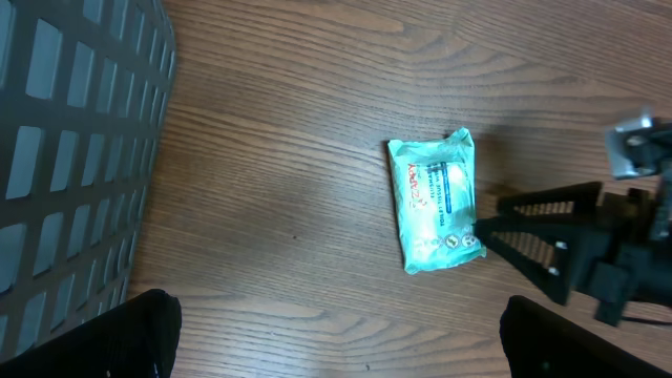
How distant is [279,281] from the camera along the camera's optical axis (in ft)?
1.07

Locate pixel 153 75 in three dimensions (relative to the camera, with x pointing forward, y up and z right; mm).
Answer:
(235, 80, -128)

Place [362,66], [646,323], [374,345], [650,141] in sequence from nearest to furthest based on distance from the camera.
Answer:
1. [650,141]
2. [362,66]
3. [374,345]
4. [646,323]

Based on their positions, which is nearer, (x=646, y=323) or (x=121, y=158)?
(x=121, y=158)

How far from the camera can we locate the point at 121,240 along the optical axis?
0.824ft

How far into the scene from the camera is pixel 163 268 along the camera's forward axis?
1.031 ft

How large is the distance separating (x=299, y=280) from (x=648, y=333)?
1.293 ft

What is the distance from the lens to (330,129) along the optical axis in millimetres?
319

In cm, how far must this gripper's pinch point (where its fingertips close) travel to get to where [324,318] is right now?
25.7

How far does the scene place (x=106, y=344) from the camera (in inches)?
2.76

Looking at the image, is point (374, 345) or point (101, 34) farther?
point (374, 345)

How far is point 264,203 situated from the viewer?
0.32 meters

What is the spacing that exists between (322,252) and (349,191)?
0.209 ft

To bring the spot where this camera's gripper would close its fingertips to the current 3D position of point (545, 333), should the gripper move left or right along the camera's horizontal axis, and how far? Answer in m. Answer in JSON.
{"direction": "right", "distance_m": 0.048}

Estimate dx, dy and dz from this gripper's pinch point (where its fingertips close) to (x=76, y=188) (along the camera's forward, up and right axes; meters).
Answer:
(0.065, 0.035, -0.123)

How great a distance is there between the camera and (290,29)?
0.31 meters

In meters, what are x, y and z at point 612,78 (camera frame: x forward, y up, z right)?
(0.346, 0.115, 0.282)

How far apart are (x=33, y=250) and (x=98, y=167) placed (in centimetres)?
5.7

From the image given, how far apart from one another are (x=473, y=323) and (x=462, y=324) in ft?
0.04

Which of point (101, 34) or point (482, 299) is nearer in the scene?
point (101, 34)

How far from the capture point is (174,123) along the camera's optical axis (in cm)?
30.4

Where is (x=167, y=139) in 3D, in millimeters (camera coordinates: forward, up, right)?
(305, 46, -153)

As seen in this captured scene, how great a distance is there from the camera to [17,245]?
0.411 ft

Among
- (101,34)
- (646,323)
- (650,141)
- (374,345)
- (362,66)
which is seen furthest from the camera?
(646,323)

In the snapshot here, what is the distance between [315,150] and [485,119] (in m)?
0.17

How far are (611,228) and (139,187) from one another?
13.34 inches

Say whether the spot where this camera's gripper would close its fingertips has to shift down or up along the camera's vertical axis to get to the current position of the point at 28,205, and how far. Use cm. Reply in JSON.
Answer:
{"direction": "up", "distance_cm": 2.8}
